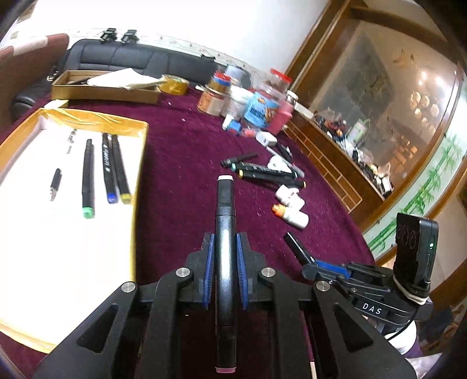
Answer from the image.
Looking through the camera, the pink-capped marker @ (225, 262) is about 104 millimeters away.
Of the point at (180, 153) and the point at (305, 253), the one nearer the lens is the point at (305, 253).
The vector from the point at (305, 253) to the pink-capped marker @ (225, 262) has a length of 130 millimeters.
